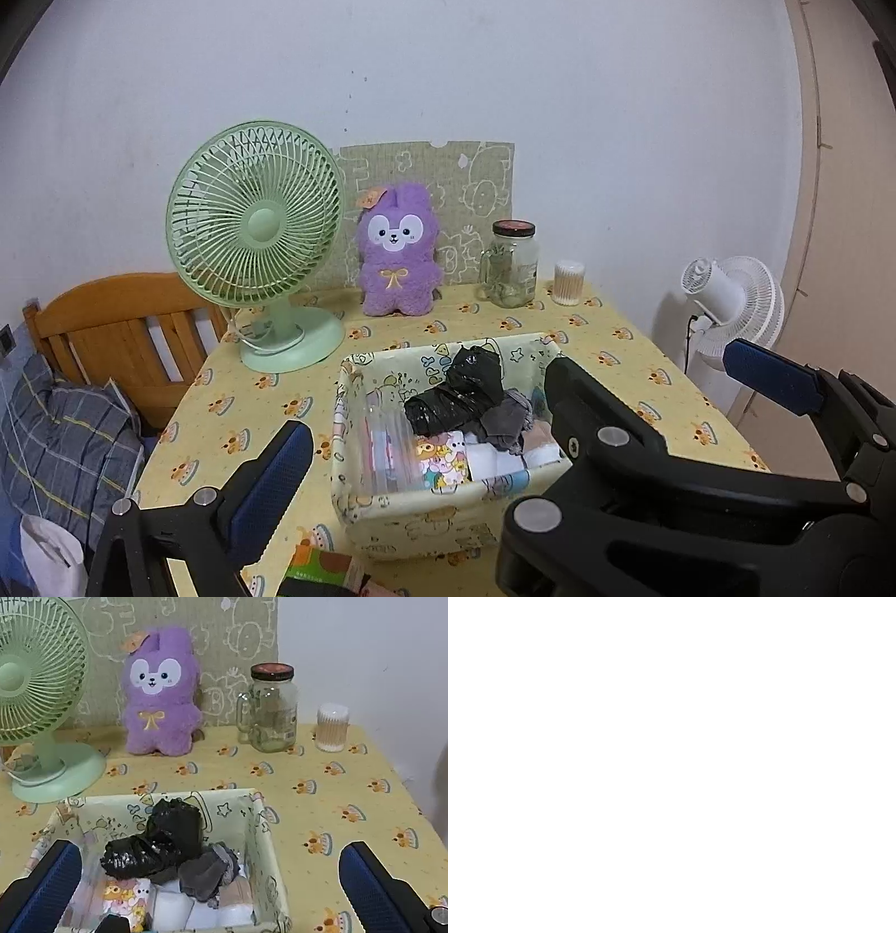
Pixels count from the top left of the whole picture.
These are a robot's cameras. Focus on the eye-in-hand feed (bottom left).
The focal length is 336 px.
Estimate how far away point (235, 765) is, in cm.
53.1
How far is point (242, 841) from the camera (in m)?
0.325
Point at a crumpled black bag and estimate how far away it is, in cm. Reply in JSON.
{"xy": [153, 846], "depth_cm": 28.0}
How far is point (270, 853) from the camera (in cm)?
23.5
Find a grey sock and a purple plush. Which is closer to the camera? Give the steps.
Grey sock: pixel (206, 868), depth ≈ 28.8 cm
Purple plush: pixel (157, 694), depth ≈ 53.8 cm
Comparison: 28.8 < 53.8
Closer to the camera: grey sock
